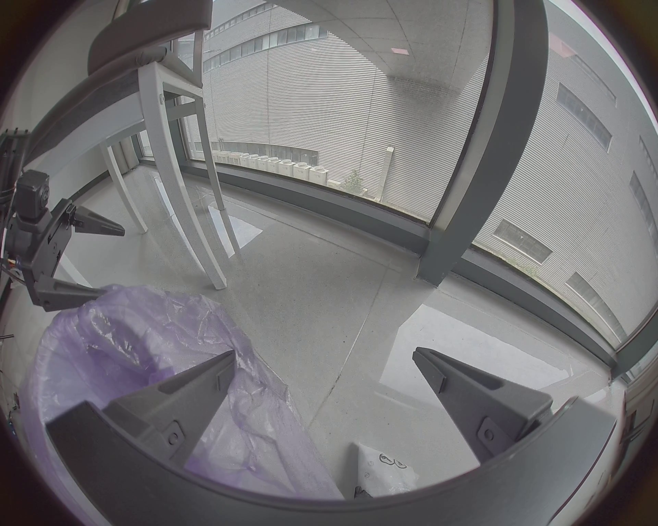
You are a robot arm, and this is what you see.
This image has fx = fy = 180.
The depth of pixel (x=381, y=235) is 0.493 meters.
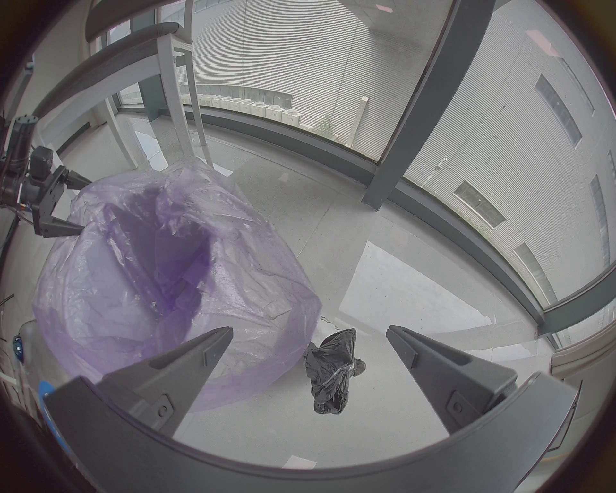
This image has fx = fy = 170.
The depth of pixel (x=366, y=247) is 0.431 meters.
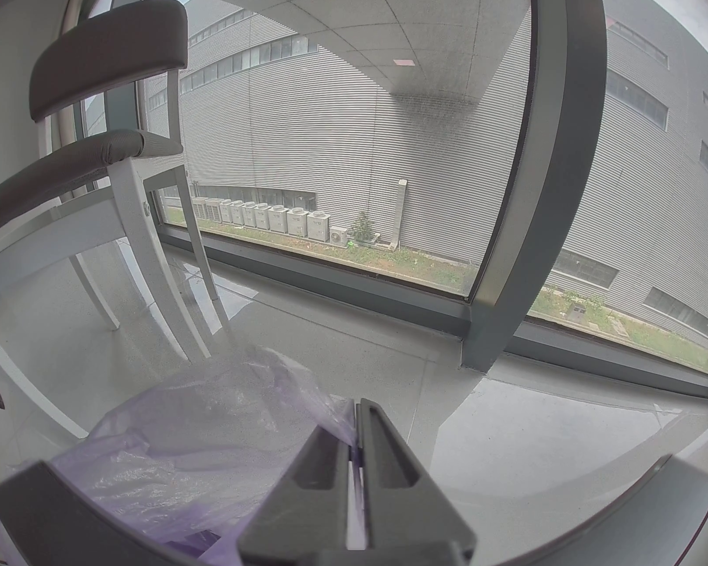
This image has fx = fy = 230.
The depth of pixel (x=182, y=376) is 0.365 meters.
